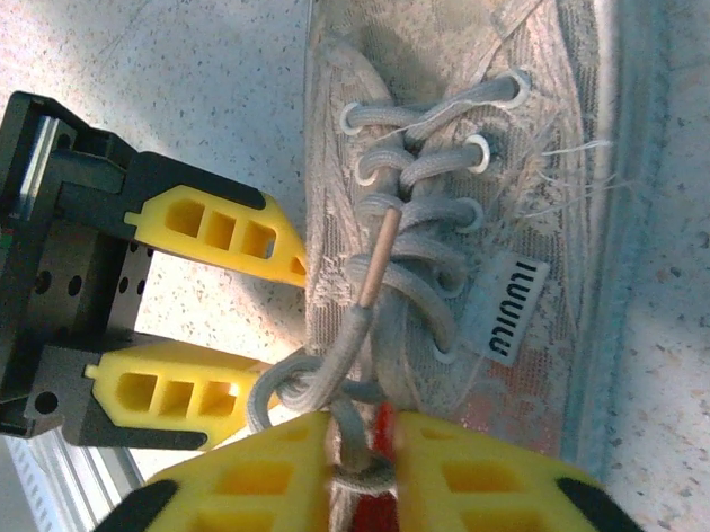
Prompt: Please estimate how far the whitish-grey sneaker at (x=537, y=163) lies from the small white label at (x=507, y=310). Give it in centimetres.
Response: 3.4 cm

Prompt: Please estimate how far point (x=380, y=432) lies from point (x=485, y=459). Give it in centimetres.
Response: 2.7 cm

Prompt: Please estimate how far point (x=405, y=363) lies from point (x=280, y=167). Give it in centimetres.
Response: 13.7 cm

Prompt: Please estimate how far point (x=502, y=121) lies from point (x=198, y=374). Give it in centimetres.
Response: 11.1 cm

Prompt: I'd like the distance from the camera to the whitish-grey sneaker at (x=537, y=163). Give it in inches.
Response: 3.9 in

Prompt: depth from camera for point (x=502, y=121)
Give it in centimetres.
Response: 10.2 cm

